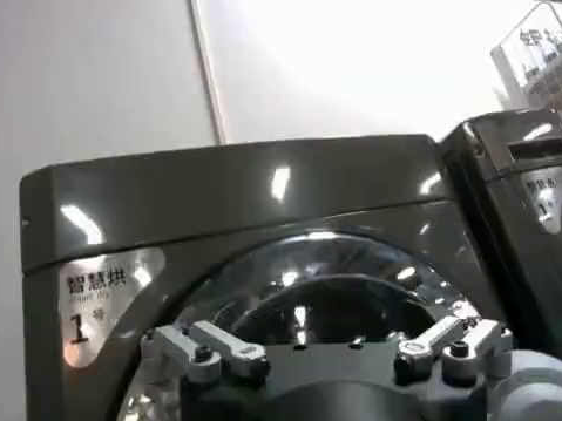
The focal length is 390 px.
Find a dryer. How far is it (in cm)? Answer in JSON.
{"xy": [295, 240], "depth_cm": 50.9}
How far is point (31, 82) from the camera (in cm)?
123.6
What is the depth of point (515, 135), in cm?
74.5
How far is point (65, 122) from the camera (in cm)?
122.4
